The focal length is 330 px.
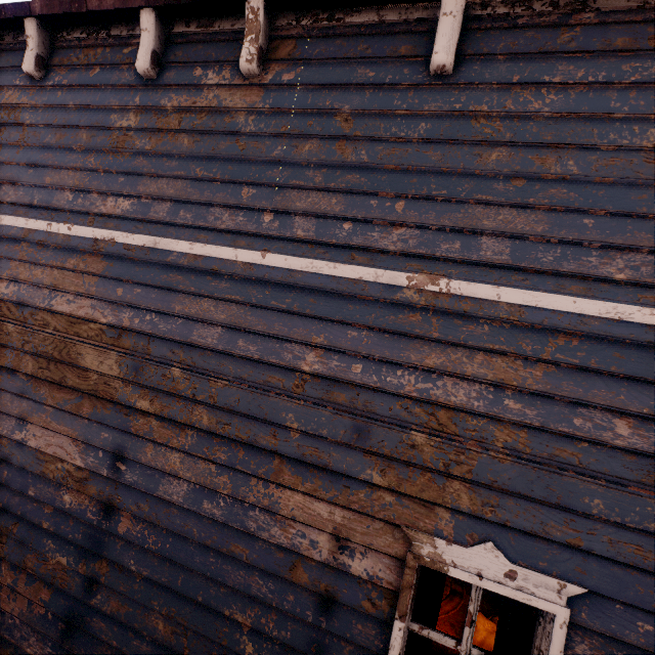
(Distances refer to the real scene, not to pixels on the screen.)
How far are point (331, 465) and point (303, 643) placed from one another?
4.15ft

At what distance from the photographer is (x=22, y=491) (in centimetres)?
308

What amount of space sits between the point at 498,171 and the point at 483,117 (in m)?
0.43

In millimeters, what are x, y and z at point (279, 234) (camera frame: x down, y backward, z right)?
(-744, -2631, -382)

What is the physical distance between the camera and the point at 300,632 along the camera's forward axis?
2348 millimetres

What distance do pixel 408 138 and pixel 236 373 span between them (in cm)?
223

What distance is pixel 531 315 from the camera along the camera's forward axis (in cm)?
214

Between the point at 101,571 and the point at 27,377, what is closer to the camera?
the point at 101,571

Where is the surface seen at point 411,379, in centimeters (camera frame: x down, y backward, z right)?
(36, -230, 59)

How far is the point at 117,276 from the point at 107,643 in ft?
10.2

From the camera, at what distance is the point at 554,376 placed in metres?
2.08

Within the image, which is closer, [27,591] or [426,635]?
[426,635]

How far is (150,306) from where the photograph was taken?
288 centimetres

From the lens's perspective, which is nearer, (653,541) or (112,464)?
(653,541)

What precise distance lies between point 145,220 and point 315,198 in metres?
1.61

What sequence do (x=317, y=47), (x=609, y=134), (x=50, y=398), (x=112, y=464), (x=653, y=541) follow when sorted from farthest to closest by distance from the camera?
(x=50, y=398), (x=112, y=464), (x=317, y=47), (x=609, y=134), (x=653, y=541)

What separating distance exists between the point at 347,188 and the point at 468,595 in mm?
6238

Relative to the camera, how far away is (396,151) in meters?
2.45

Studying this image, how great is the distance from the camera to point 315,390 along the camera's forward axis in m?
2.47

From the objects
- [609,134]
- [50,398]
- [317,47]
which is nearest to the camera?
[609,134]

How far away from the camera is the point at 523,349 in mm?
2131

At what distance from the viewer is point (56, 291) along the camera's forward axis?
126 inches

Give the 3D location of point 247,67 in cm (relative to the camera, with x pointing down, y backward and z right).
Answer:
(-218, -274, -67)
